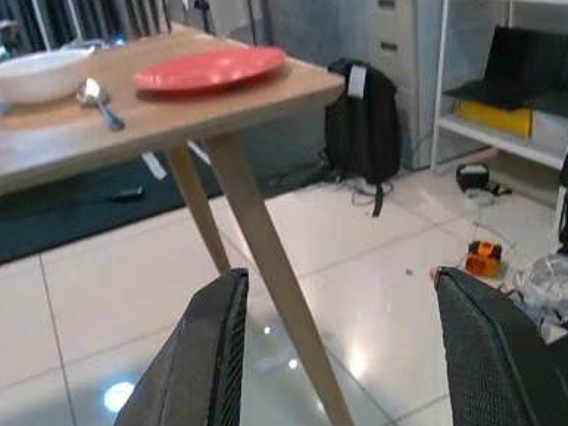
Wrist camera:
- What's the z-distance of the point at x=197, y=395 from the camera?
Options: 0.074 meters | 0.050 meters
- 0.074 meters
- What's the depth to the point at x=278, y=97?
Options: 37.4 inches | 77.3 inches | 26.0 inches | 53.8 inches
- 26.0 inches
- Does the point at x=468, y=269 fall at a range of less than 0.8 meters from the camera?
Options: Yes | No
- No
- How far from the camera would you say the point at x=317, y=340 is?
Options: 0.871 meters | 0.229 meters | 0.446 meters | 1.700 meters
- 0.871 meters
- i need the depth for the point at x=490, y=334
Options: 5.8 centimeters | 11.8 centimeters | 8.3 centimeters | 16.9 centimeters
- 8.3 centimeters
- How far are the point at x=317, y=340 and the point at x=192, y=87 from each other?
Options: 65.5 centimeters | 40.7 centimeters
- 40.7 centimeters
